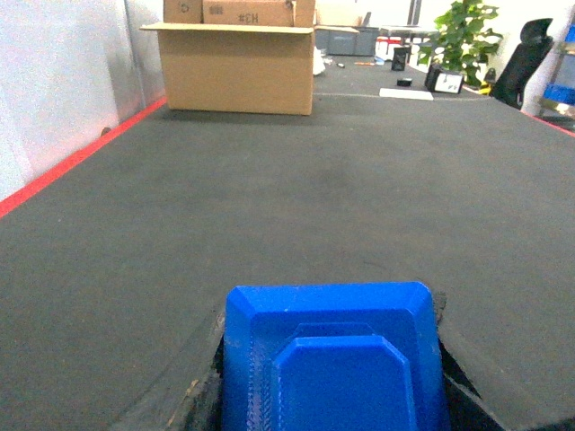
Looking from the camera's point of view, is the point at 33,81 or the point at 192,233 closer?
the point at 192,233

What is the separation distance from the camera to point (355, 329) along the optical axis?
0.07 metres

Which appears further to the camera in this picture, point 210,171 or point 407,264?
point 210,171

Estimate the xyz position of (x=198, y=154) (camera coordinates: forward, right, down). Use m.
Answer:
(0.831, -0.222, -0.160)

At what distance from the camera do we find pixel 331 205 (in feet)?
2.07

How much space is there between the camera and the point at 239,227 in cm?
55.7

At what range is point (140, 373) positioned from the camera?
0.33 meters

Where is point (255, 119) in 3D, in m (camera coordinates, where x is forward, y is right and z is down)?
(1.095, -0.120, -0.317)

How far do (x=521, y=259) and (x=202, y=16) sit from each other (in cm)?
104.1

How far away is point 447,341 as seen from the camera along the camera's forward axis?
7.9 centimetres

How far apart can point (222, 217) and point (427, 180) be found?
42.7cm

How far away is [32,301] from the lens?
1.343ft

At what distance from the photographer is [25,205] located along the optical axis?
23.73 inches

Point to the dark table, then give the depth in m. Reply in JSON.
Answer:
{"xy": [296, 198], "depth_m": 0.649}

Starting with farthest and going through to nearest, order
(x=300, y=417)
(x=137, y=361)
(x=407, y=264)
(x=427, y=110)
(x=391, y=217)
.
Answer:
(x=427, y=110)
(x=391, y=217)
(x=407, y=264)
(x=137, y=361)
(x=300, y=417)

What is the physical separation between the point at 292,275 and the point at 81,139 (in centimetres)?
69.5

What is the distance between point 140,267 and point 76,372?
0.16 m

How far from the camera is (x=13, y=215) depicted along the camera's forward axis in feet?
1.89
